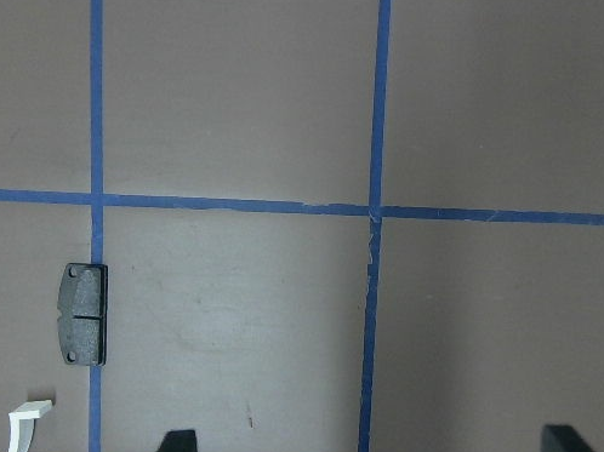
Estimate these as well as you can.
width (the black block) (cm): 4
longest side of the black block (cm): 9
